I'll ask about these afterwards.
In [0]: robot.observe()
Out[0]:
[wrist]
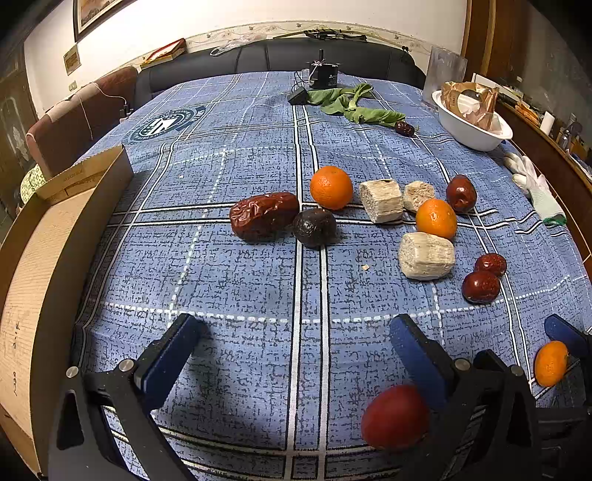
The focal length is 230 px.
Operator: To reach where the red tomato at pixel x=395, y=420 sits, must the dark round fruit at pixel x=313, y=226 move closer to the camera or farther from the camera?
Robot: closer
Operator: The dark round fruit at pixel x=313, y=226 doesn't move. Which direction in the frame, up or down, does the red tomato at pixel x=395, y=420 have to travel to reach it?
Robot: up
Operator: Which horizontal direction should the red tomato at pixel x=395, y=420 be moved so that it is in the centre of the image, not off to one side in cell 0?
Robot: left
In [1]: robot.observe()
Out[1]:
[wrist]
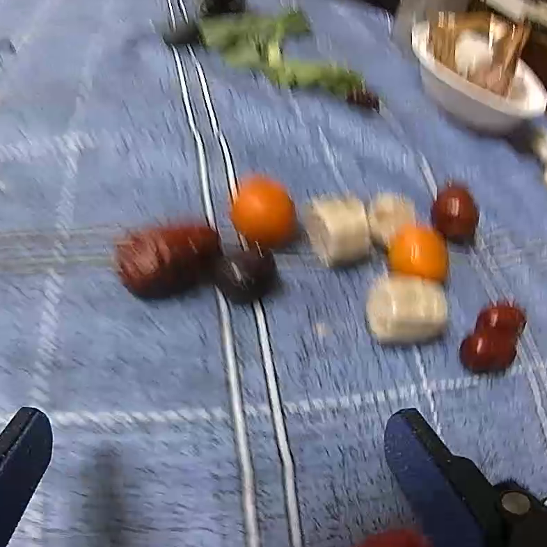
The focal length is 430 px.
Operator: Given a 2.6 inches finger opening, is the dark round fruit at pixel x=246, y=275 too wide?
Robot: no
